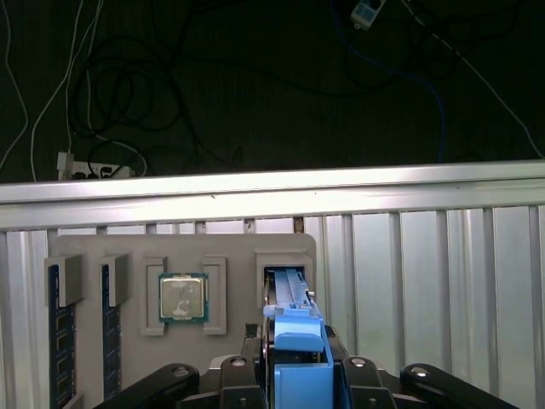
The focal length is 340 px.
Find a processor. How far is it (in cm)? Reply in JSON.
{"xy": [180, 297], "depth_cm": 25.4}
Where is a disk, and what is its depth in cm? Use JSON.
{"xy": [287, 294], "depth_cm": 18.1}
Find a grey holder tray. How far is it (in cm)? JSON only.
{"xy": [231, 251], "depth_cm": 26.7}
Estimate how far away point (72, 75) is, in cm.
109.0
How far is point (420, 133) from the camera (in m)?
1.121
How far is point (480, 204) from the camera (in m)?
0.281
